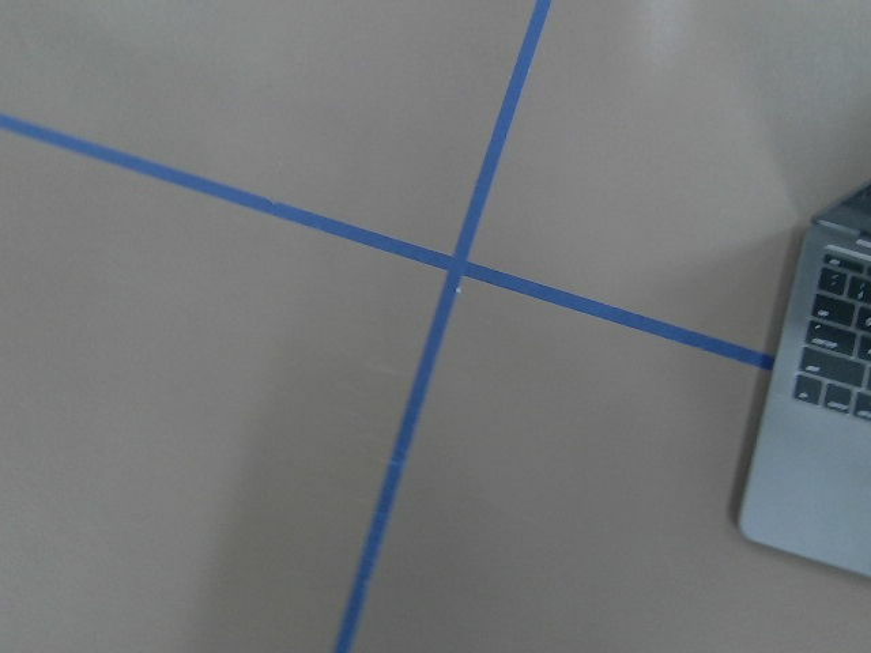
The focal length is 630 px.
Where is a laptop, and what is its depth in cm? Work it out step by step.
Location: (806, 506)
Edge pixels: (804, 237), (804, 557)
Size in the image = 557 - 237 = 320 px
Physical size: about 20.8 cm
Depth = focal length * physical size / size in the image = 630 * 20.8 / 320 = 41.0 cm
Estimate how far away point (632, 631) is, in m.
0.404
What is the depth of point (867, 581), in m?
0.401
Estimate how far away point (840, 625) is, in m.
0.400
